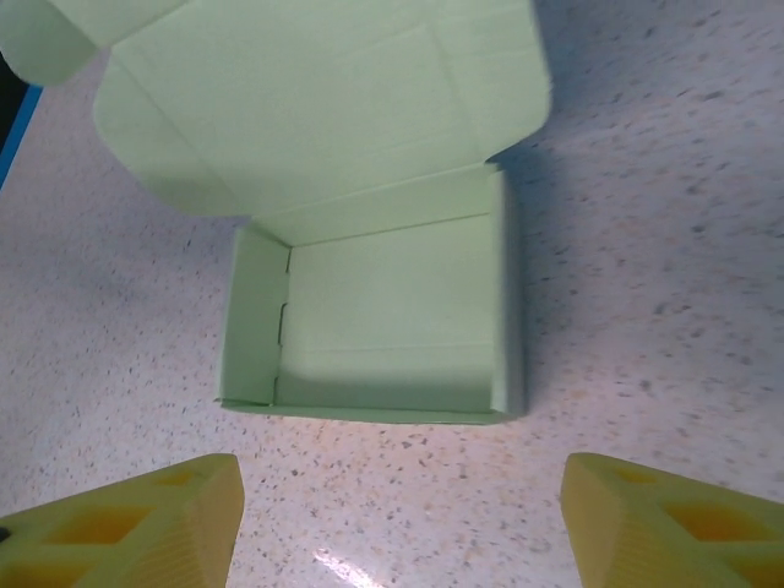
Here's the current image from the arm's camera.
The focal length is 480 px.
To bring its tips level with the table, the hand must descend 5 inches.
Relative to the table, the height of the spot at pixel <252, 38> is 4 inches.
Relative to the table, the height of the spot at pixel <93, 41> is 5 inches.
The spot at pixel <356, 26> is 4 inches above the table.
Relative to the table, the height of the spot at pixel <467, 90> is 3 inches.
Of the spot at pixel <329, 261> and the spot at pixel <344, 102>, the spot at pixel <329, 261> is lower.
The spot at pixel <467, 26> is 4 inches above the table.
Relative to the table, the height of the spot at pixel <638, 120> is 0 inches.
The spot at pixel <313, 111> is 3 inches above the table.
